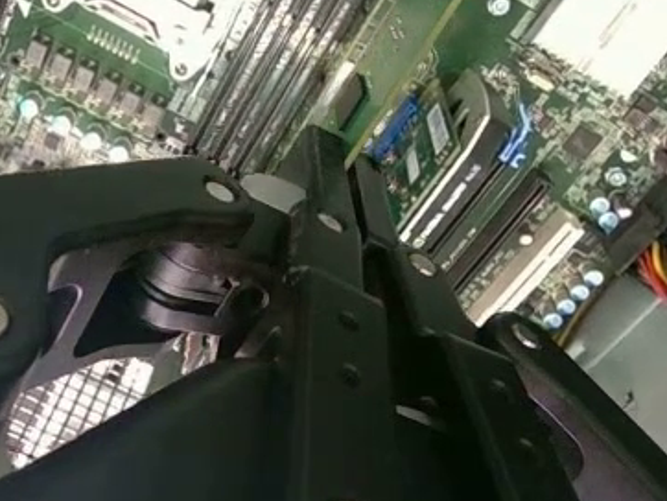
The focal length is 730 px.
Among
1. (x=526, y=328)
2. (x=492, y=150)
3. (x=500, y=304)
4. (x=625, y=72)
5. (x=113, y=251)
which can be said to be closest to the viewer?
(x=113, y=251)

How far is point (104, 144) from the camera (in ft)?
0.995

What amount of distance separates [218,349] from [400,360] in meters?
0.028

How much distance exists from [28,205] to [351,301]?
0.043m

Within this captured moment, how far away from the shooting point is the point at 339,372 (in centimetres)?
8.4

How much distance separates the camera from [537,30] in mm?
265

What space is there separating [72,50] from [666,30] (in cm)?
22.3

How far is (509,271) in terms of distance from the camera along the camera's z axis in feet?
1.065

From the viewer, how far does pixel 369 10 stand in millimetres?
271

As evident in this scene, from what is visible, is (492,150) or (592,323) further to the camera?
(592,323)

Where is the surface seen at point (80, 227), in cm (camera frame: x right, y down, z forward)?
(-3.1, -0.3, 8.8)

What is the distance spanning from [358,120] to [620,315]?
13.9 cm

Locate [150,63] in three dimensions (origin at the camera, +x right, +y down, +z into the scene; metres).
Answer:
(-0.074, -0.075, 0.285)

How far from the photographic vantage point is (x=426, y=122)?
10.27 inches

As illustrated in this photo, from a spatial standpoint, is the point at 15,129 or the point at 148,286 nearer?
the point at 148,286

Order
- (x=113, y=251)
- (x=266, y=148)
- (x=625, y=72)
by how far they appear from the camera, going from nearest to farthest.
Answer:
(x=113, y=251) → (x=625, y=72) → (x=266, y=148)

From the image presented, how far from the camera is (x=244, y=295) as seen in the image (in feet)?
0.381

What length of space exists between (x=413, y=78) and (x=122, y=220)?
21.0 cm

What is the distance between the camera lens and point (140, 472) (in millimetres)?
68

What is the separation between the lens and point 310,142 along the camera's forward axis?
0.155 m

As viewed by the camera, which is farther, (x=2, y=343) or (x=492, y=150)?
(x=492, y=150)

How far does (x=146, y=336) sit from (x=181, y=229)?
1.6 centimetres

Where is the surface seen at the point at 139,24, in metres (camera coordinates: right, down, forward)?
(-0.075, -0.087, 0.272)
